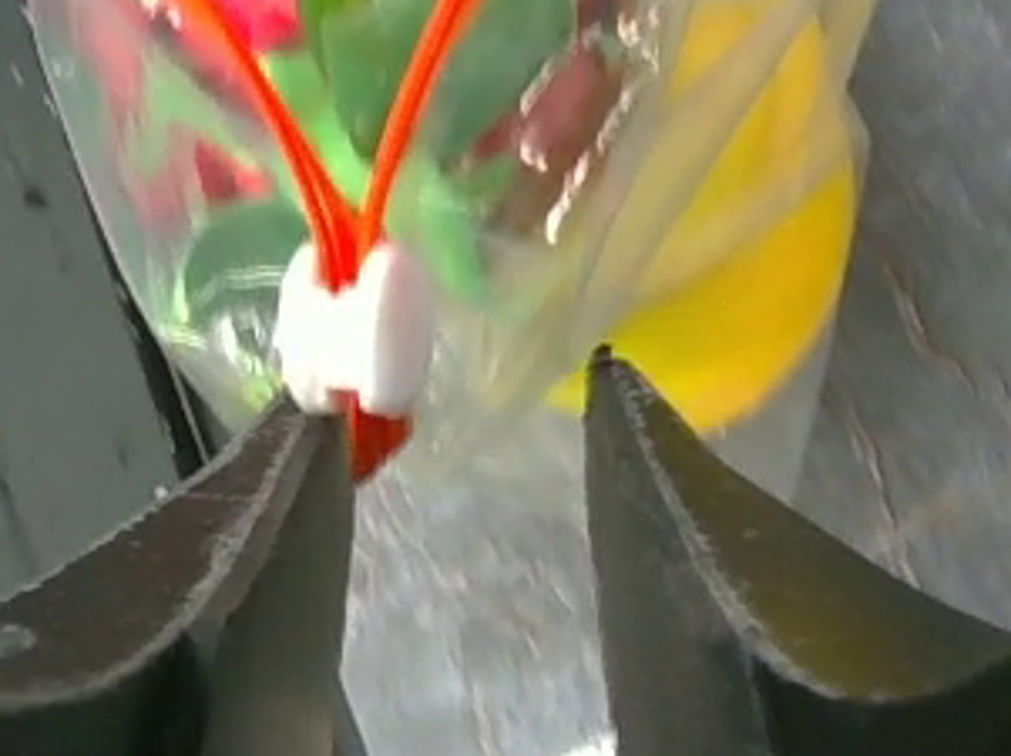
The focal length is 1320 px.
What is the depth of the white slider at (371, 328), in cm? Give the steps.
Physical size ≈ 1.5 cm
Endpoints: (277, 324), (431, 331)
Size in the image = √((431 − 277)² + (331 − 324)²) = 154 px
Distance from the camera = focal length × physical size / size in the image = 1320 × 1.5 / 154 = 12.9 cm
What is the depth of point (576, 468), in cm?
32.9
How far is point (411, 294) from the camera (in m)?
0.125
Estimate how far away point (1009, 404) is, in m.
0.314
